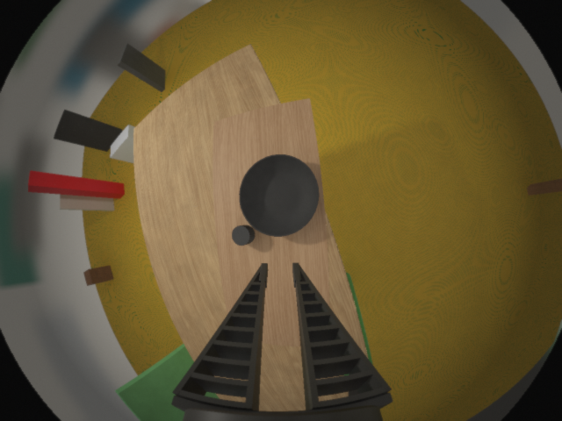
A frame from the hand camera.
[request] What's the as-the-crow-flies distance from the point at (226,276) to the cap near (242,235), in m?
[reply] 0.140
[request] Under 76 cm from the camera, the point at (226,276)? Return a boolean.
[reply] true
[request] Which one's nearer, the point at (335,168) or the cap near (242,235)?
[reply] cap near (242,235)
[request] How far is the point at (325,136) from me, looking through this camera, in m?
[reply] 1.319
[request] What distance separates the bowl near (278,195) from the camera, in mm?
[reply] 430
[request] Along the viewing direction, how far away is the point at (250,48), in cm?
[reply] 47.2
